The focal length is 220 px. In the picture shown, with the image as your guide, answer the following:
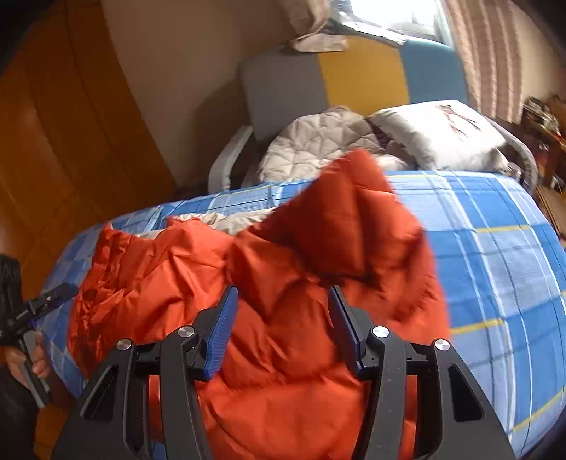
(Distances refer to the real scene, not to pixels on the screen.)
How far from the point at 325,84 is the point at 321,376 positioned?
101.0 centimetres

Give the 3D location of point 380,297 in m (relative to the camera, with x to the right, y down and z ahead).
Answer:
(0.067, 0.042, 0.135)

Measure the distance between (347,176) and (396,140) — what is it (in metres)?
0.62

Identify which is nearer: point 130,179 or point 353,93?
point 353,93

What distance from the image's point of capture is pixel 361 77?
2.367ft

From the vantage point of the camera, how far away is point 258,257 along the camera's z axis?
0.628 feet

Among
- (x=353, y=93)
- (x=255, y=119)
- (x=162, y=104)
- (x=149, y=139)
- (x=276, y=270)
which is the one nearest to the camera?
(x=276, y=270)

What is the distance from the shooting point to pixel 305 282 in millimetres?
167

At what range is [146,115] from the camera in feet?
4.08

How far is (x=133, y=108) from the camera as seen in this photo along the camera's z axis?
3.781ft

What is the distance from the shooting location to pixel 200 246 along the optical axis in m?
0.20

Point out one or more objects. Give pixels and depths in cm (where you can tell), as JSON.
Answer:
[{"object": "grey quilted garment", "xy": [315, 142], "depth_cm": 75.5}, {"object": "wooden wardrobe", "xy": [59, 148]}, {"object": "white pillow", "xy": [438, 131], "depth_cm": 50.1}]

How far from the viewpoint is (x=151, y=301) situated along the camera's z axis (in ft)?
0.51

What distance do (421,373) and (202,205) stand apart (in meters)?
0.51

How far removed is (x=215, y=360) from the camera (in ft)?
0.23

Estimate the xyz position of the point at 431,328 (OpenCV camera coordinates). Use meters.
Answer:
(0.098, 0.061, 0.110)

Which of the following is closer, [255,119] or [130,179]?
[255,119]

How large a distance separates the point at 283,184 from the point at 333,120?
1.553 feet
